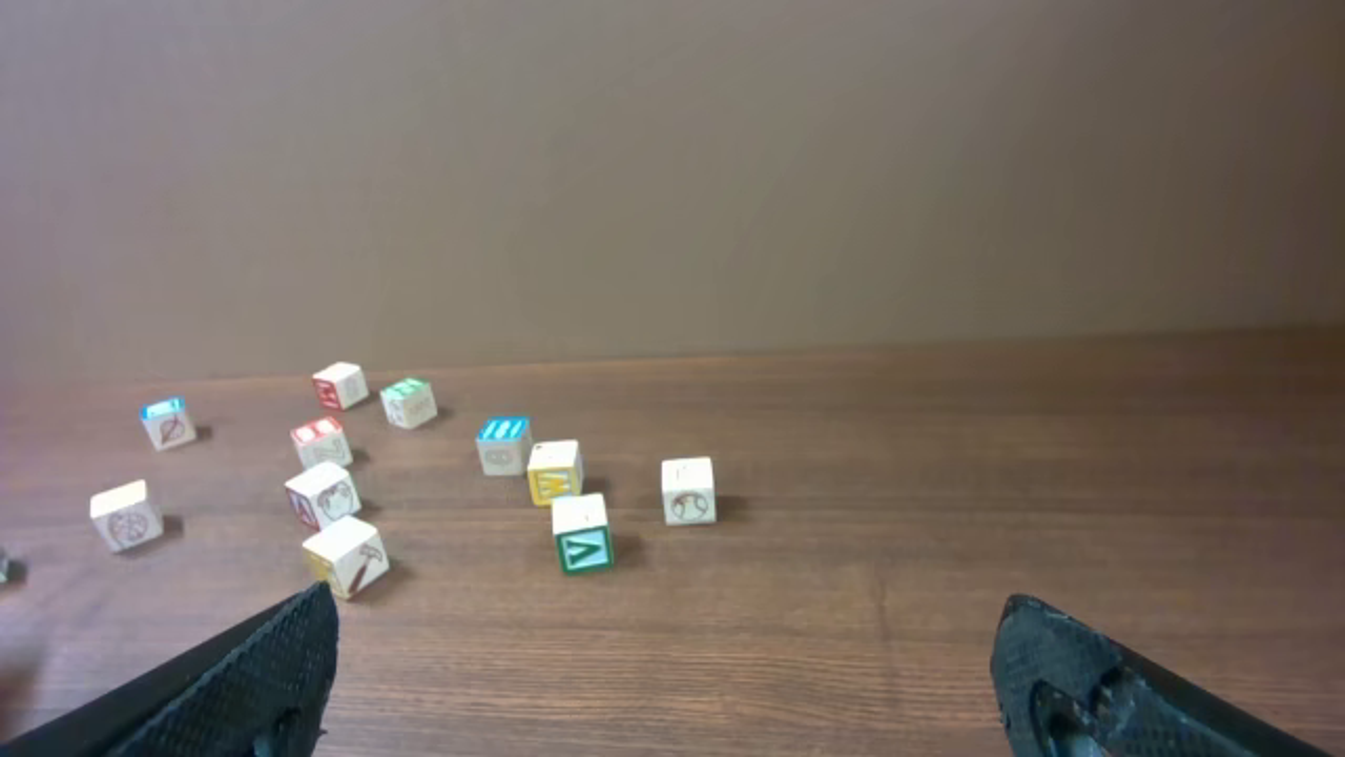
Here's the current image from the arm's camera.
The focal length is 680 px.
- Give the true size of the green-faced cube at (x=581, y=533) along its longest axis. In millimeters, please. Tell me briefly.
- Looks like 41 mm.
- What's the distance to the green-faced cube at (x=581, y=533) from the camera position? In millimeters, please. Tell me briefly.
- Roughly 369 mm.
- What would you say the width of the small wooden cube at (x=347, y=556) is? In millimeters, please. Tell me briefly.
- Something like 38 mm.
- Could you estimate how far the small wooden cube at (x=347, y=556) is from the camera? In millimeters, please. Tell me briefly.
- That's 368 mm.
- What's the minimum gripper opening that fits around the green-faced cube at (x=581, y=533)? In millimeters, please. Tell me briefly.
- It measures about 28 mm.
